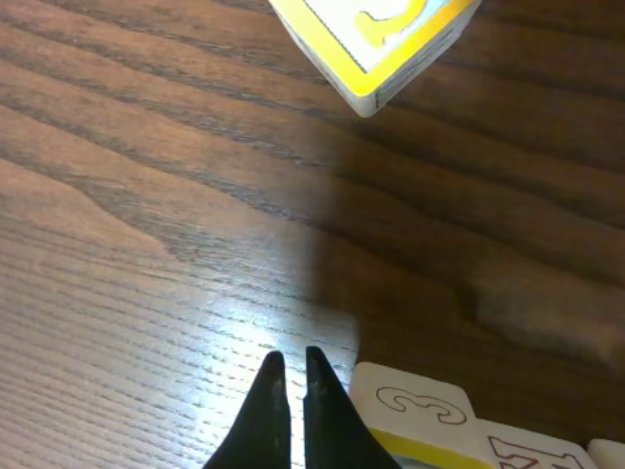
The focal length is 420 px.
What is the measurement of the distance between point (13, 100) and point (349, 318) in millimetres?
119

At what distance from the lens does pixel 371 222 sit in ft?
0.36

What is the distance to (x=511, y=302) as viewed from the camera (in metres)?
0.11

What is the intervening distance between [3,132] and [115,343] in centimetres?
7.4

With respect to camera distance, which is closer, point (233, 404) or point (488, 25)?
point (488, 25)

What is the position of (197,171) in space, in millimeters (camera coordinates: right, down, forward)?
(-32, -18, 116)

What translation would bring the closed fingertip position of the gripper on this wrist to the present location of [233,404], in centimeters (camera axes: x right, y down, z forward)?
(-1.7, 1.6, 2.8)

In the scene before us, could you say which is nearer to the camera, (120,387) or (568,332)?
(568,332)

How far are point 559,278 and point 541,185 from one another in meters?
0.02

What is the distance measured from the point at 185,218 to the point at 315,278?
0.04 meters

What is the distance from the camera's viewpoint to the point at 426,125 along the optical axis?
10.6cm

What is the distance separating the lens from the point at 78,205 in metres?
0.12

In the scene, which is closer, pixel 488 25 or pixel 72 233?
pixel 488 25

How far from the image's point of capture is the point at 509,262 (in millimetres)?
107

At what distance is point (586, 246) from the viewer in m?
0.10

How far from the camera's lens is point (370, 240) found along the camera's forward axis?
4.38 inches

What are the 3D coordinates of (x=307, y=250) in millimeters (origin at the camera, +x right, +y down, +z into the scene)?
(-1, 4, 114)

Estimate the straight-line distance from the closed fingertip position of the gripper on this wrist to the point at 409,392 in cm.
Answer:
3.1

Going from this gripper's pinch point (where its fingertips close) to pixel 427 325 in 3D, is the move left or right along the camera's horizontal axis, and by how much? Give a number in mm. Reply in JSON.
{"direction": "right", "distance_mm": 36}

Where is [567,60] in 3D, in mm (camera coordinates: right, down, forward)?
(58, -40, 100)

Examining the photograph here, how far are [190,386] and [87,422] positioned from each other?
4.0 cm

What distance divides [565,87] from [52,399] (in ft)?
0.56

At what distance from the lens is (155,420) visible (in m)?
0.13

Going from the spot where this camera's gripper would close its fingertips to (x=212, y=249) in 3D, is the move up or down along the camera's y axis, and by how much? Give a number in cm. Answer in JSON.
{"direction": "up", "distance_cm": 3.0}

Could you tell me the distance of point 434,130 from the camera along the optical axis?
0.11 m
